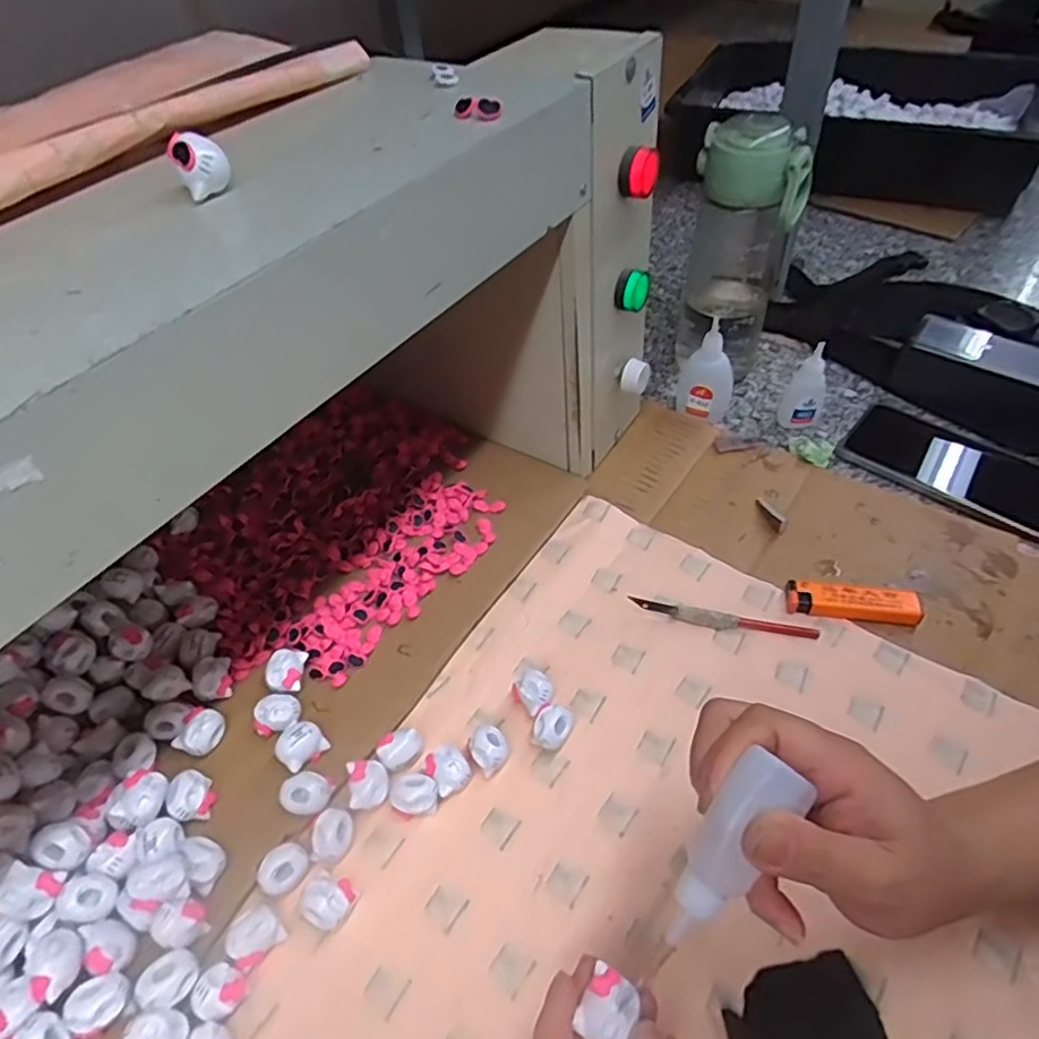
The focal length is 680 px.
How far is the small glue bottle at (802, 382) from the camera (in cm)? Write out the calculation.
Opposite edges: (824, 342), (785, 428)
Actual size parallel to the image plane ≈ 7.8 cm
Apparent size = √((824 − 785)² + (428 − 342)²) = 94 px
Distance = focal length × actual size ÷ apparent size = 680 × 7.8 ÷ 94 = 56.4 cm
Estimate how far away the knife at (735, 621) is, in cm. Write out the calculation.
Opposite edges: (633, 603), (818, 637)
Actual size parallel to the image plane ≈ 12.4 cm
Apparent size = √((818 − 633)² + (637 − 603)²) = 188 px
Distance = focal length × actual size ÷ apparent size = 680 × 12.4 ÷ 188 = 44.9 cm
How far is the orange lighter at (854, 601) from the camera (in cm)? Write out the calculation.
Opposite edges: (785, 595), (923, 611)
Actual size parallel to the image plane ≈ 9.2 cm
Apparent size = √((923 − 785)² + (611 − 595)²) = 139 px
Distance = focal length × actual size ÷ apparent size = 680 × 9.2 ÷ 139 = 45.0 cm
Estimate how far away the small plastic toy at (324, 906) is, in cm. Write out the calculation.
Opposite edges: (345, 878), (319, 931)
Actual size parallel to the image plane ≈ 2.9 cm
Apparent size = √((345 − 319)² + (931 − 878)²) = 59 px
Distance = focal length × actual size ÷ apparent size = 680 × 2.9 ÷ 59 = 33.4 cm
